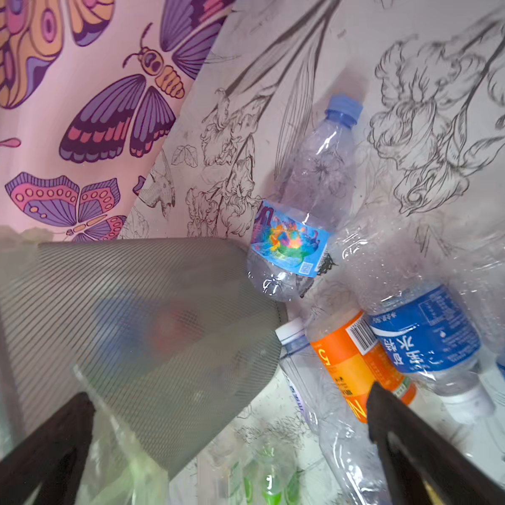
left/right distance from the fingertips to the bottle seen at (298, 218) right: 63 mm
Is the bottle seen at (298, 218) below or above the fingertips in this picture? above
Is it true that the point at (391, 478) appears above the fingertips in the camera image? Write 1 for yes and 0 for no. 0
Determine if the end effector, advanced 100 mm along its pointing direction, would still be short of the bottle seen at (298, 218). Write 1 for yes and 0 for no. 1
